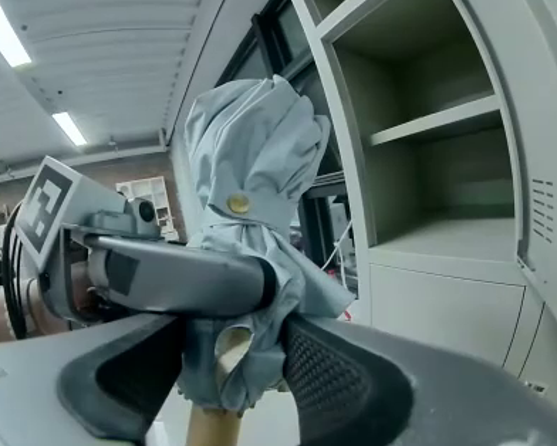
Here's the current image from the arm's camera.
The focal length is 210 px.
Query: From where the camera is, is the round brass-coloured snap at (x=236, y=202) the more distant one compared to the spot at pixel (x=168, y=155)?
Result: no
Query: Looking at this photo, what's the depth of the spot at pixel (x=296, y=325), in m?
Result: Looks like 0.087 meters.
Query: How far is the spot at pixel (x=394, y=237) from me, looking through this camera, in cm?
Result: The spot at pixel (x=394, y=237) sits about 44.3 centimeters away.
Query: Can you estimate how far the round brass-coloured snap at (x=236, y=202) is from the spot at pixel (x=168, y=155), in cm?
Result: Looks like 469.4 centimeters.
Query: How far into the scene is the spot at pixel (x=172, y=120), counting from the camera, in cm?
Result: About 323.1 centimeters.
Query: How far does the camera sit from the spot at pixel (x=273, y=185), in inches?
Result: It's roughly 4.2 inches from the lens.
